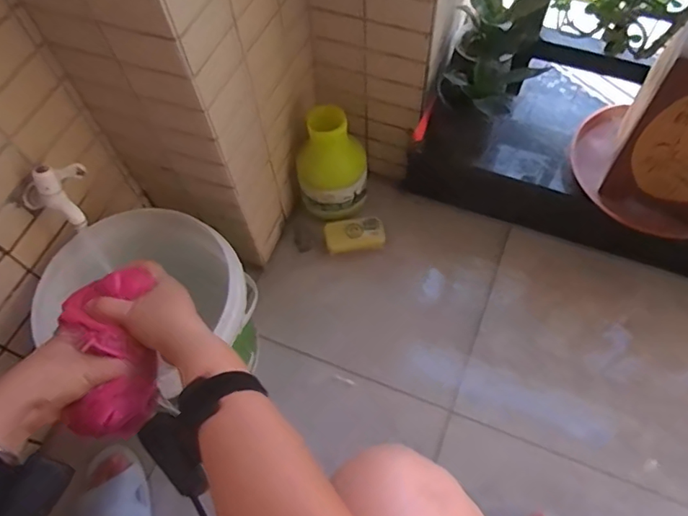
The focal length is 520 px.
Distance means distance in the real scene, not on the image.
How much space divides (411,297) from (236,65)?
1.651 ft

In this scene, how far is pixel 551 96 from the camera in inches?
38.09

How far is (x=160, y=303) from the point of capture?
47.0 centimetres

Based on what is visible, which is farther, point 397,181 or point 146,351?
point 397,181

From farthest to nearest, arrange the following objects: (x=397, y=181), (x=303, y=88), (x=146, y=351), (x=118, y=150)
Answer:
(x=397, y=181) → (x=303, y=88) → (x=118, y=150) → (x=146, y=351)

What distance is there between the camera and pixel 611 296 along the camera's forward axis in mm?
935

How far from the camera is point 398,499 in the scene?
0.381 metres

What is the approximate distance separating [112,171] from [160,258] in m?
0.186

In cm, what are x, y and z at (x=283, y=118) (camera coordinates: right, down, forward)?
(-9.9, -22.7, 84.8)

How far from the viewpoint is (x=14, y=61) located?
59.7 centimetres

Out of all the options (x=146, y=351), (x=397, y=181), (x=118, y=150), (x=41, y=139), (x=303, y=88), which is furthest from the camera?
(x=397, y=181)

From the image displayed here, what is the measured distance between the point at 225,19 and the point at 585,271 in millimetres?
749

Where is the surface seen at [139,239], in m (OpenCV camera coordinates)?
(-0.291, -0.026, 0.740)

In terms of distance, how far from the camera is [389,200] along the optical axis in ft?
3.329

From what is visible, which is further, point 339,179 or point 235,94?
point 339,179

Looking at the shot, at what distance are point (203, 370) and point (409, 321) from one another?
56.6 cm

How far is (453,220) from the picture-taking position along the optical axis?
3.324 ft

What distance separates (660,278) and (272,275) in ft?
2.338

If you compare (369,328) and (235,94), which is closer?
(235,94)

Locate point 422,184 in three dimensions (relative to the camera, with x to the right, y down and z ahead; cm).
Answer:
(15.0, -14.0, 99.7)

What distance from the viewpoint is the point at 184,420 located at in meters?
0.435

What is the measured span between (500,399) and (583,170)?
0.410 metres

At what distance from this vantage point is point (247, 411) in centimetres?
39.2
